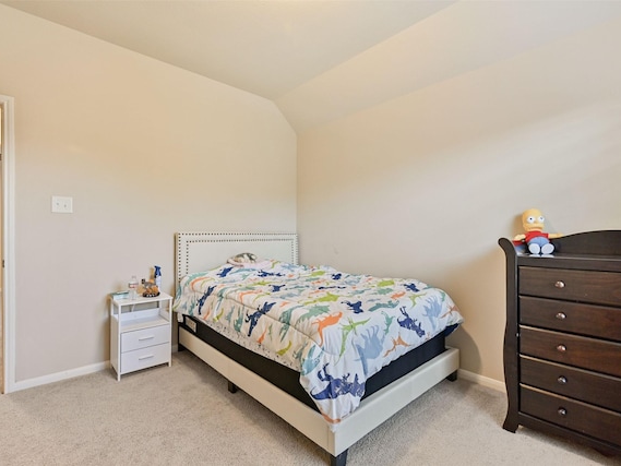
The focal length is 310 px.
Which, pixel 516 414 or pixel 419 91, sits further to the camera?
pixel 419 91

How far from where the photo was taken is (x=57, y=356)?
2374mm

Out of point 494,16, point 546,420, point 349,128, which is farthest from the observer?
point 349,128

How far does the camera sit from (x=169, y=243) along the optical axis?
292 cm

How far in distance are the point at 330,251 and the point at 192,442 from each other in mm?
2294

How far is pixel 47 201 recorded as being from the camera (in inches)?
91.3

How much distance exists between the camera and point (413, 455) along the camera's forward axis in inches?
64.5

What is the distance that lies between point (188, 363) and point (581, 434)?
8.75 ft

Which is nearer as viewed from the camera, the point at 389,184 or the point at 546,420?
the point at 546,420

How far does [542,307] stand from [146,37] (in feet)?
10.9

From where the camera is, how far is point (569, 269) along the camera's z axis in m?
1.63

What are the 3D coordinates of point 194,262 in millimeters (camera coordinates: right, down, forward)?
(-1128, 286, 3025)

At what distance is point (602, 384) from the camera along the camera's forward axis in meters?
1.55

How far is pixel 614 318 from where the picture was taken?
1.51 meters

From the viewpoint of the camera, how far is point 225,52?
270 cm

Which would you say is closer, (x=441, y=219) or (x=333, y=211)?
(x=441, y=219)

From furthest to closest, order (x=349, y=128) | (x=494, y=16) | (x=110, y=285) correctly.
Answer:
(x=349, y=128) > (x=110, y=285) > (x=494, y=16)

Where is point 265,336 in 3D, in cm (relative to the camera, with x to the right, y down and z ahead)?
(-26, 60, 180)

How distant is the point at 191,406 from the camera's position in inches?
80.5

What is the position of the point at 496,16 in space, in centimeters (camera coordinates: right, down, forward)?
(122, -143, 209)

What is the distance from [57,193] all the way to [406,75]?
298cm

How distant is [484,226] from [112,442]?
278cm

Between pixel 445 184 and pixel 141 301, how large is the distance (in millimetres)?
2662
